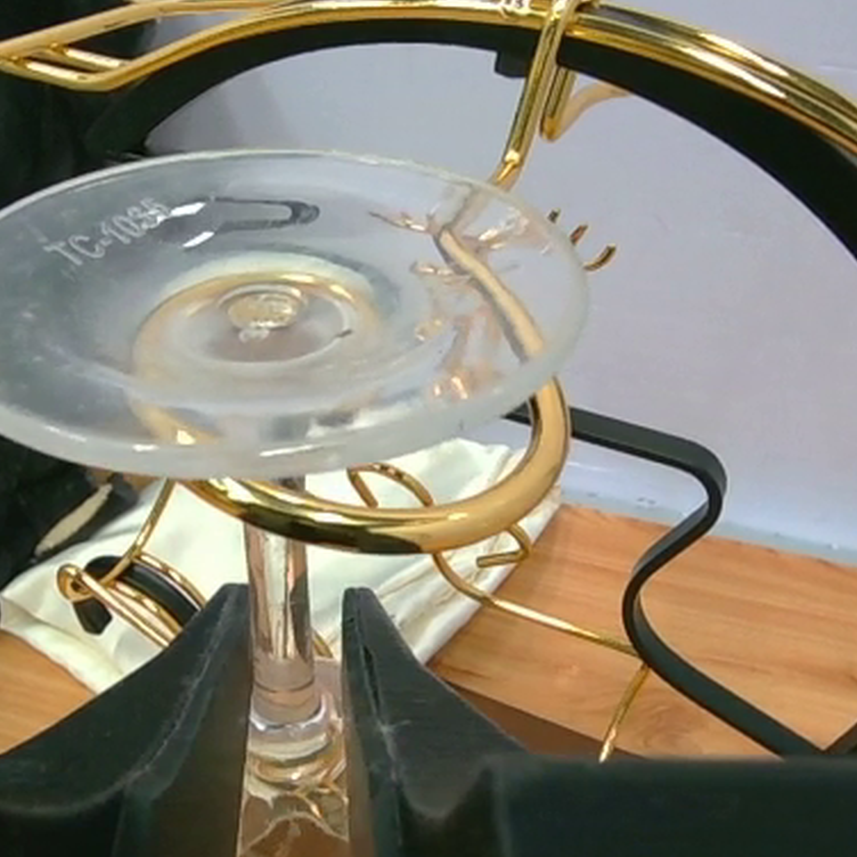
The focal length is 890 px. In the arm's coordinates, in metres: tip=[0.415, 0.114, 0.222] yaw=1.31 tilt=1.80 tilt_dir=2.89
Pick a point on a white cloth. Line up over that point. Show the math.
White cloth: pixel (201, 543)
Going straight down, the gripper lands: below the picture
Offset right in the picture ~ -0.049 m
Offset up in the picture ~ 0.225 m
Picture right, in the arm's axes = (cos(yaw), sin(yaw)) = (cos(1.31), sin(1.31)) = (0.258, 0.966)
Picture up, in the arm's axes = (-sin(yaw), cos(yaw)) = (-0.966, 0.258)
Move = offset right * picture right + offset up * picture up = -0.049 * (0.258, 0.966) + 0.225 * (-0.966, 0.258) = (-0.230, 0.011) m
Target = tip + move = (0.415, 0.114) + (-0.230, 0.011) = (0.185, 0.125) m
Length of the move = sqrt((-0.230)**2 + 0.011**2) = 0.230 m
Lined up before moving (within 0.02 m)? 0.230 >= 0.02, so no
